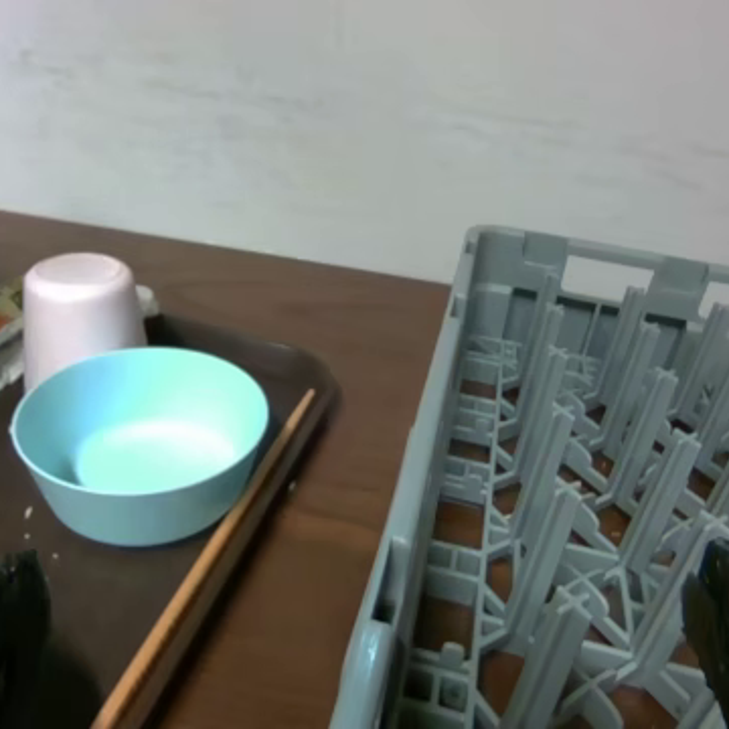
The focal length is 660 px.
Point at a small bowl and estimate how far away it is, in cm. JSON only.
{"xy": [140, 426], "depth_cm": 37.2}
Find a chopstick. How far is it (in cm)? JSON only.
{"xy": [130, 699], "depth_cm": 23.8}
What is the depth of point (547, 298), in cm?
47.4
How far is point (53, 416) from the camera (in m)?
0.332
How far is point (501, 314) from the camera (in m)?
0.485
